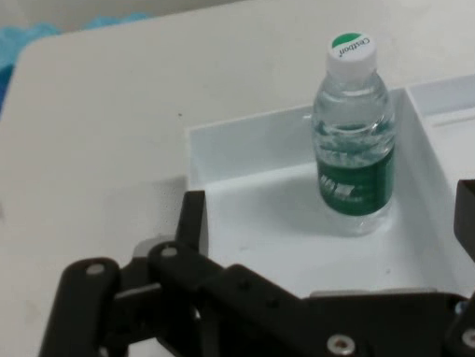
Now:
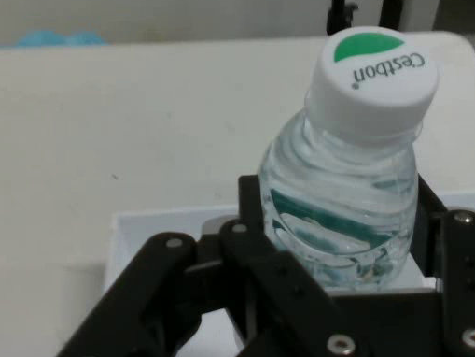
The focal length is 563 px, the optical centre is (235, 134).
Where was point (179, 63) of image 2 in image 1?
[218, 20]
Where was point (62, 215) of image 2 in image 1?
[144, 147]
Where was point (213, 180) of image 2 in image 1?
[257, 107]
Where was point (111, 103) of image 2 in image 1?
[167, 60]
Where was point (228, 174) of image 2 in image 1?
[269, 101]
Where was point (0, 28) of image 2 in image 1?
[55, 21]
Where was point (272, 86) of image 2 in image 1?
[298, 28]
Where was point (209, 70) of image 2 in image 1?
[243, 23]
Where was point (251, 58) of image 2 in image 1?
[278, 8]
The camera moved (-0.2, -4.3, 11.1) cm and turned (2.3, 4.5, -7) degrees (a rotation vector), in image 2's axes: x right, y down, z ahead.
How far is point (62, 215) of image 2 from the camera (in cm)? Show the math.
In image 1: (144, 147)
Lens distortion: small
Corrected for the turn = (144, 147) rotated by (-2.3, -4.5, 7) degrees = (96, 156)
Disparity in y = 156 - 215 = -59 px
Pixels from centre = 156 - 134 = 22 px
Depth = (focal length × move down - pixels from centre × move ahead) / disparity = (563 × (-4.3) - 22 × 11.1) / (-59) = (-2420.9 - 244.2) / (-59) = -2665.1 / (-59) = 45.2 cm
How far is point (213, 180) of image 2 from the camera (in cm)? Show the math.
In image 1: (257, 107)
Lens distortion: small
Corrected for the turn = (257, 107) rotated by (-2.3, -4.5, 7) degrees = (215, 130)
Disparity in y = 130 - 180 = -50 px
Pixels from centre = 130 - 134 = -4 px
Depth = (focal length × move down - pixels from centre × move ahead) / disparity = (563 × (-4.3) - (-4) × 11.1) / (-50) = (-2420.9 - (-44.4)) / (-50) = -2376.5 / (-50) = 47.5 cm
